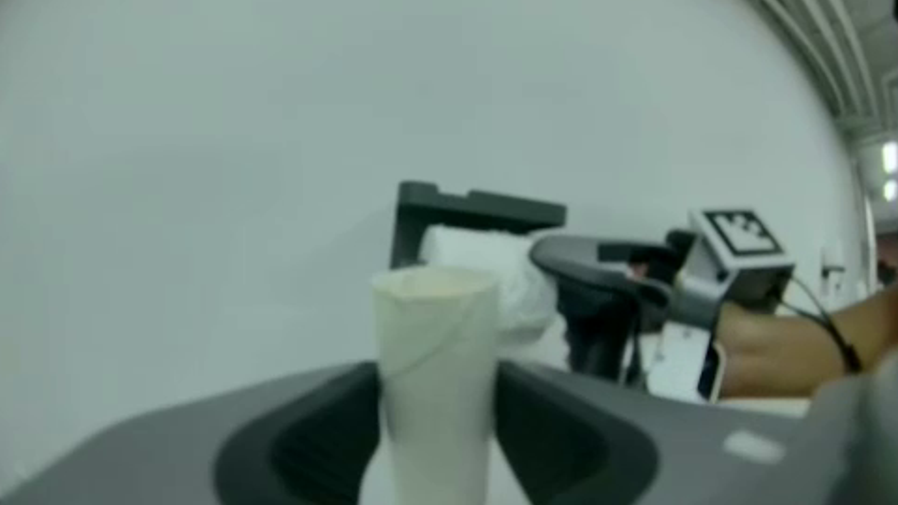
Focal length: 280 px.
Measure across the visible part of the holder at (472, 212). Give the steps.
True size ≈ 18.3 cm
Edges: (393, 224), (562, 224)
Size in pixels = 562 - 393 = 169 px
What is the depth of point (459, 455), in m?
0.082
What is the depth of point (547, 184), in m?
0.365
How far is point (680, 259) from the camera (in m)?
0.153
